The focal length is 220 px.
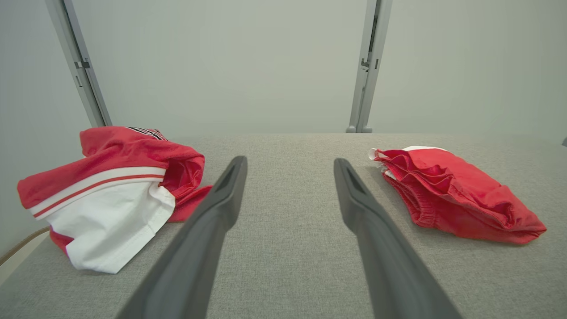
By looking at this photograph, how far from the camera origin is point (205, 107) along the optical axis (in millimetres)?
843

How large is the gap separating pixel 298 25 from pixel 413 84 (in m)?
0.490

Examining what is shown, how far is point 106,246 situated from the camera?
0.223 m

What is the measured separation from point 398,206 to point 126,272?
33.6cm

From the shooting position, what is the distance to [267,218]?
0.283 meters

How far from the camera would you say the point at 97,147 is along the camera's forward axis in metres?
0.273

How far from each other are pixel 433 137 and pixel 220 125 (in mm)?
721

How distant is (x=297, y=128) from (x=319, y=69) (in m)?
0.234

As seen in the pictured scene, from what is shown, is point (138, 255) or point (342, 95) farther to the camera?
point (342, 95)

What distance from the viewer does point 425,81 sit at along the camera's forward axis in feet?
2.654

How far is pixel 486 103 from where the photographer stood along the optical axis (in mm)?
852

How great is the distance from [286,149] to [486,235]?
318 mm

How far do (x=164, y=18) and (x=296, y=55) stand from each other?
1.484 ft

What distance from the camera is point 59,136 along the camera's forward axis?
23.70 inches

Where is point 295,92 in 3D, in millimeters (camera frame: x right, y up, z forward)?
(46, 255, 825)

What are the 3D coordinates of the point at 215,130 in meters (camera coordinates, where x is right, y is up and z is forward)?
(-0.278, 0.119, 0.896)

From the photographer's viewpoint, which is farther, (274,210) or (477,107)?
(477,107)

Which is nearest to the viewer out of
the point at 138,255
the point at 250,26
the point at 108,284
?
the point at 108,284

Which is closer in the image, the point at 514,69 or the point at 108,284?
the point at 108,284

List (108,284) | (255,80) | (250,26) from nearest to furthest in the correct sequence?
(108,284)
(250,26)
(255,80)

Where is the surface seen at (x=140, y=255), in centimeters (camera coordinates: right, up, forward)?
(-15.9, -10.8, 24.2)

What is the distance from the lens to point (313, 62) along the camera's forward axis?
2.530ft

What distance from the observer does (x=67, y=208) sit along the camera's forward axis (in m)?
0.228
